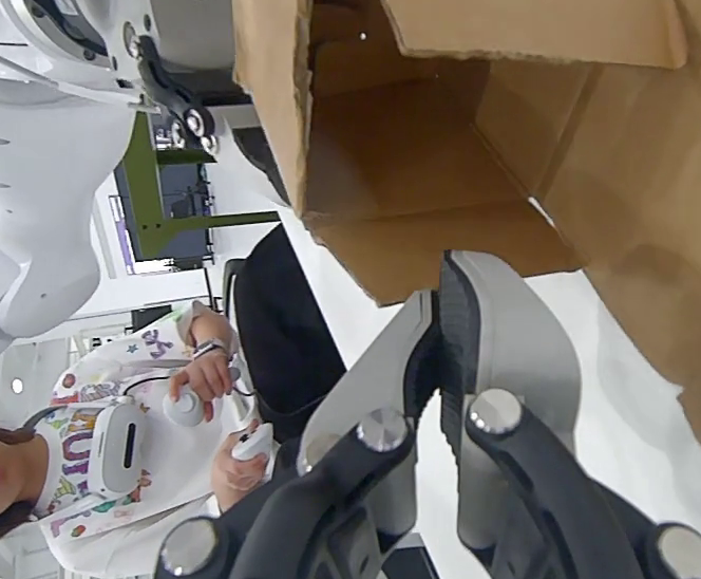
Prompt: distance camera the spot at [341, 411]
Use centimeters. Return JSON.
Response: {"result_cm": 9.3}

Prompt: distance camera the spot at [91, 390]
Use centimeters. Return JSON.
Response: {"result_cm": 96.7}

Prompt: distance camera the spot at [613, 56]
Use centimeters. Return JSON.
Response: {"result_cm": 9.6}

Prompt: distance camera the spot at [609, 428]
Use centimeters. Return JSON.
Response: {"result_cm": 15.1}

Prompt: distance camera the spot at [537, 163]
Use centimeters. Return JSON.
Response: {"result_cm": 15.8}

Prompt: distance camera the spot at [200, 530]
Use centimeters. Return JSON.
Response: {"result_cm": 7.6}

